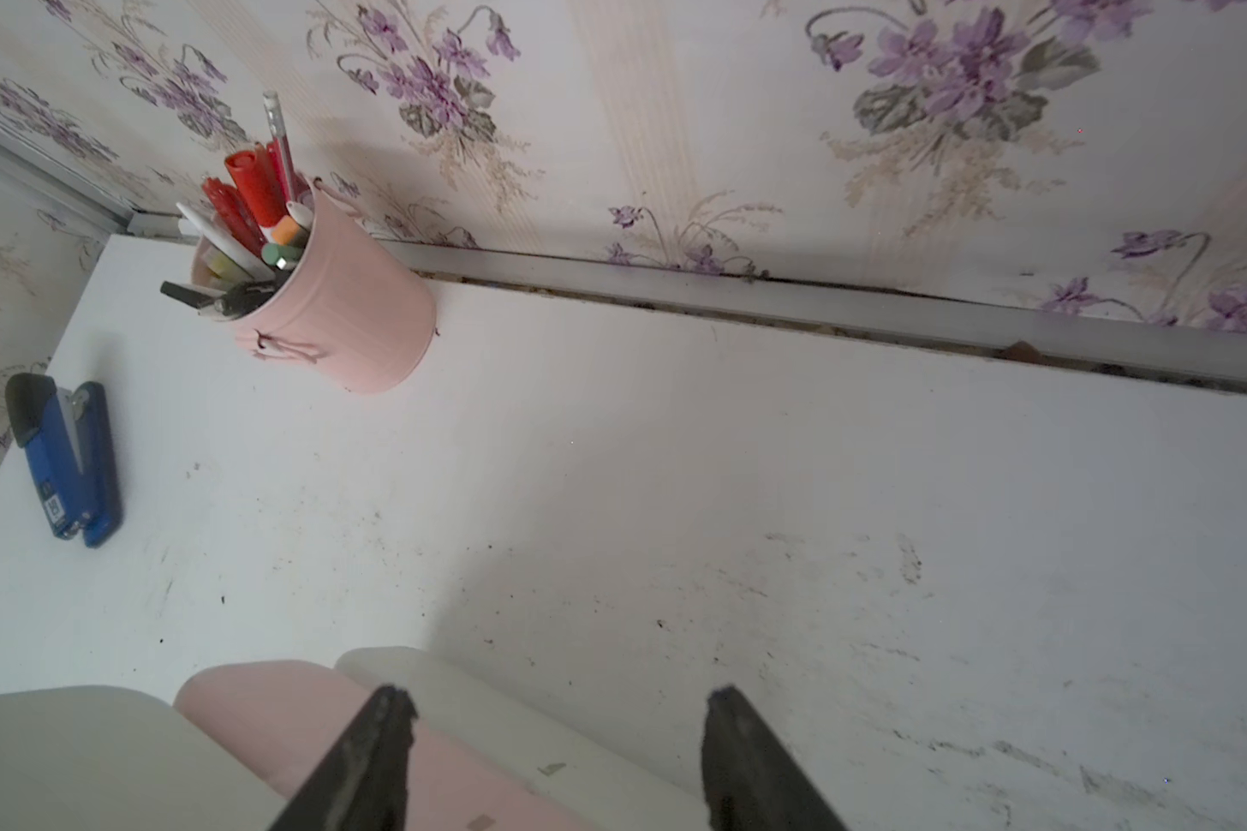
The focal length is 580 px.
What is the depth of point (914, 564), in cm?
25.6
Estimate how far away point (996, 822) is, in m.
0.22
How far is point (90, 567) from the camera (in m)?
0.47
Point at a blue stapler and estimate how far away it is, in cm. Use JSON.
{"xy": [56, 420], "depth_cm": 47.3}
